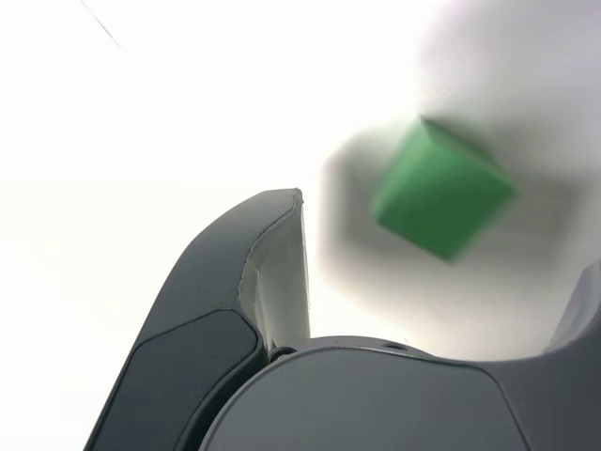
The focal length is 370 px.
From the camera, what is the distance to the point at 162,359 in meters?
0.067

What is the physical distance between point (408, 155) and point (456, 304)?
0.104 metres

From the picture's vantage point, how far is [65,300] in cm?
28.5

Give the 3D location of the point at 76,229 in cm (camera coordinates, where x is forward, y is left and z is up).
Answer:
(24.7, 15.0, -0.3)

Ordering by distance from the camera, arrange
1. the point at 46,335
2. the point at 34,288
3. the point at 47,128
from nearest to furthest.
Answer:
the point at 47,128
the point at 34,288
the point at 46,335

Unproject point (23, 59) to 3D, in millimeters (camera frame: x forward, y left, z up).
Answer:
(197, 149, 90)

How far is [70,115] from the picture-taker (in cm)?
20.7

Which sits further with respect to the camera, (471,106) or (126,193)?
(126,193)

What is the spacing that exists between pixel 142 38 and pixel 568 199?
219 millimetres

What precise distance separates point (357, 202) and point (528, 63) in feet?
0.312

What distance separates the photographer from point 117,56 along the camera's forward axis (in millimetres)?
185

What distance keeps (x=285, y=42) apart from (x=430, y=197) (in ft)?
0.309

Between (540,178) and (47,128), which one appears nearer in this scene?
(540,178)

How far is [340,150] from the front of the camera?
0.184 m

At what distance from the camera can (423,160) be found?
5.64 inches

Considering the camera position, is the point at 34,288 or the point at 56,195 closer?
the point at 56,195

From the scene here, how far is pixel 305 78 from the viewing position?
170mm

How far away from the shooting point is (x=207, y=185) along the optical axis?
209mm

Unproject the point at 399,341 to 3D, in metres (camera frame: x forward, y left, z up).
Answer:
(0.234, -0.065, -0.074)

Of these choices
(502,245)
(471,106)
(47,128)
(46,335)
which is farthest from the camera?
(46,335)

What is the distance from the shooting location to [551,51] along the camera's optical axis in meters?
0.145

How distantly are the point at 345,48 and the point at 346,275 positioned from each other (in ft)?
0.403

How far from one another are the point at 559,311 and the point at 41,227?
1.083ft
